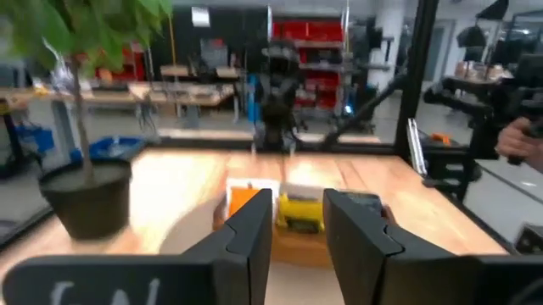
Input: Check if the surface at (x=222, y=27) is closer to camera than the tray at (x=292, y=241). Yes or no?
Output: no
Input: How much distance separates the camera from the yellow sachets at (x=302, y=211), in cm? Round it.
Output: 37 centimeters
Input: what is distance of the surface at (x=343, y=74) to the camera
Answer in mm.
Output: 3937 millimeters
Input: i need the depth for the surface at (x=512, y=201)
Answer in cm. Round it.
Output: 225 centimeters
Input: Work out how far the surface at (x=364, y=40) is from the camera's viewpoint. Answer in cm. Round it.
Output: 408 centimeters
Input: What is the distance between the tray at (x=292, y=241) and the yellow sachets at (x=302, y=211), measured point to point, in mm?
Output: 41 millimeters
